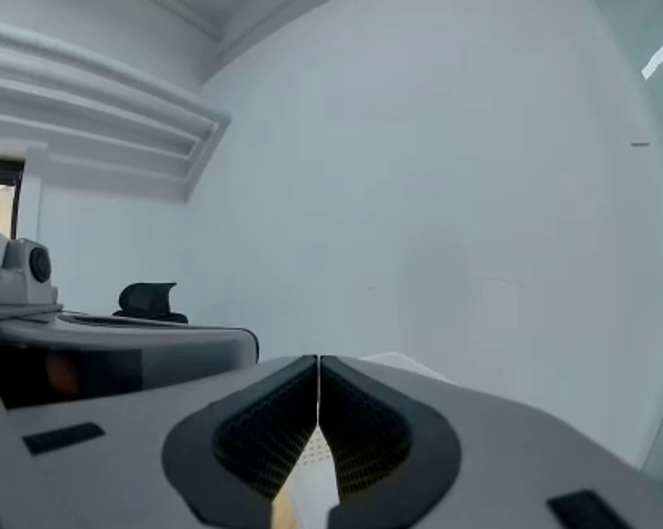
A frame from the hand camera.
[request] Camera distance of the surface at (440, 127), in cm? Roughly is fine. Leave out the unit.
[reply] 73
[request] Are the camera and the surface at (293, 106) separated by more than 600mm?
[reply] Yes.
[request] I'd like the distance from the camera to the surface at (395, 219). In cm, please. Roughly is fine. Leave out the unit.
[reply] 84
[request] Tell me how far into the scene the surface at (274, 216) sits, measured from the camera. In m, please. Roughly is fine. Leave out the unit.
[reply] 1.09
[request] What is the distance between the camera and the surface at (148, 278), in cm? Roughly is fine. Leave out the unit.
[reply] 125
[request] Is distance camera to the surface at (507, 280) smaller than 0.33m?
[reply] No.
